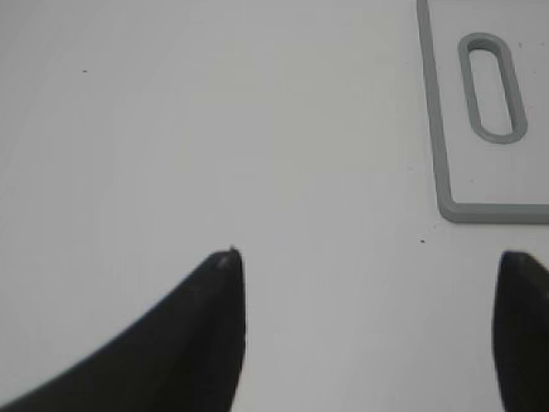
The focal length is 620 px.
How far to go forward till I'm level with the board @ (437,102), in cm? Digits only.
32.7

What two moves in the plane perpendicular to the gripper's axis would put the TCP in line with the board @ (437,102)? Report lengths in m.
right: 0.053; down: 0.063

